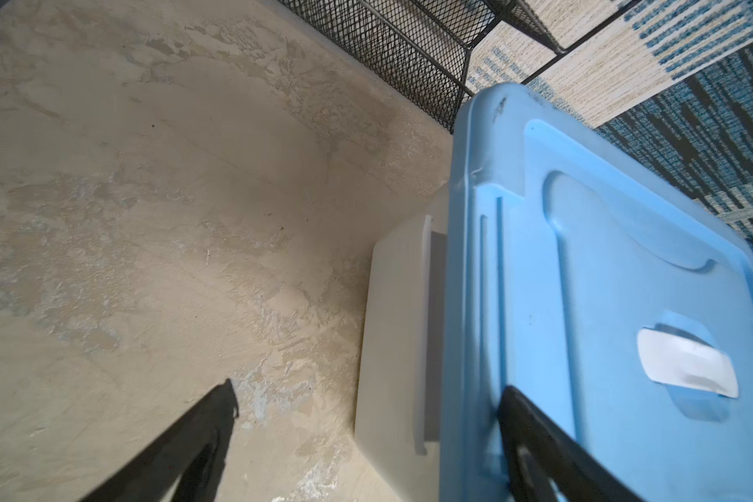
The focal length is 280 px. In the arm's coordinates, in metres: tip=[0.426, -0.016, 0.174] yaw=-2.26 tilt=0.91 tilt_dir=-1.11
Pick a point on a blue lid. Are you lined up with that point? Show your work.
Blue lid: pixel (587, 255)
Spot straight below the gripper: (270, 374)
Error right in the image ≈ 0.118 m
Error up in the image ≈ 0.058 m
Image right, in the arm's axes = (cos(yaw), sin(yaw)) = (cos(-2.26), sin(-2.26)) = (-0.636, -0.772)
Image up, in the arm's axes = (-sin(yaw), cos(yaw)) = (0.772, -0.636)
Move = error right × image right + error up × image up = 0.118 × (-0.636, -0.772) + 0.058 × (0.772, -0.636) = (-0.030, -0.128) m
Goal = tip + move = (0.426, -0.016) + (-0.030, -0.128) = (0.396, -0.144) m
Length of the move = √((-0.030)² + (-0.128)²) = 0.131 m
Lined up (within 0.02 m)? 0.131 ≥ 0.02, so no
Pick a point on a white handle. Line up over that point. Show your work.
White handle: pixel (679, 361)
Spot straight below the gripper: (270, 374)
Error right in the image ≈ 0.191 m
Error up in the image ≈ 0.009 m
Image right, in the arm's axes = (cos(yaw), sin(yaw)) = (cos(-2.26), sin(-2.26)) = (-0.636, -0.772)
Image up, in the arm's axes = (-sin(yaw), cos(yaw)) = (0.772, -0.636)
Move = error right × image right + error up × image up = 0.191 × (-0.636, -0.772) + 0.009 × (0.772, -0.636) = (-0.115, -0.153) m
Goal = tip + move = (0.426, -0.016) + (-0.115, -0.153) = (0.311, -0.169) m
Length of the move = √((-0.115)² + (-0.153)²) = 0.191 m
Lined up already (within 0.02 m)? 0.191 ≥ 0.02, so no
